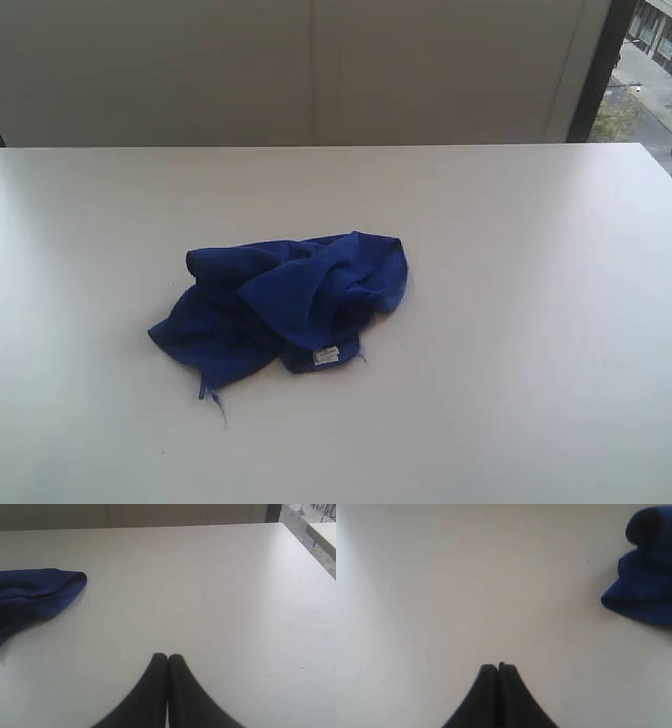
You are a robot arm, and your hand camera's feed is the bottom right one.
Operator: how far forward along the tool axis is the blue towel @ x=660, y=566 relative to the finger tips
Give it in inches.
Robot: 8.6
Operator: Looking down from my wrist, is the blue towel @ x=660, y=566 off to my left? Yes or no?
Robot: no
